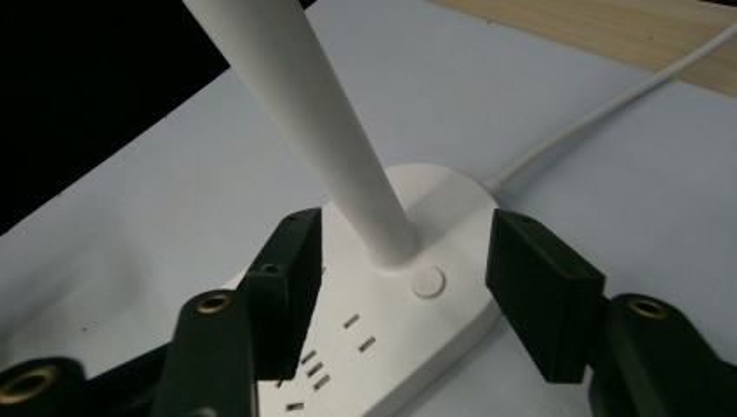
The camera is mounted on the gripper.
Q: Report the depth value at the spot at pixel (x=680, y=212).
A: 17.3 centimeters
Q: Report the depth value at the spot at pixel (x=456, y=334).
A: 14.9 centimeters
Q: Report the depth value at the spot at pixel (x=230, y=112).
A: 35.6 centimeters
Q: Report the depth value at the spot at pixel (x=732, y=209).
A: 16.6 centimeters
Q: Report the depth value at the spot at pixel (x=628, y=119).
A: 20.8 centimeters
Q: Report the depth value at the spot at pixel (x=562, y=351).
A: 7.3 centimeters
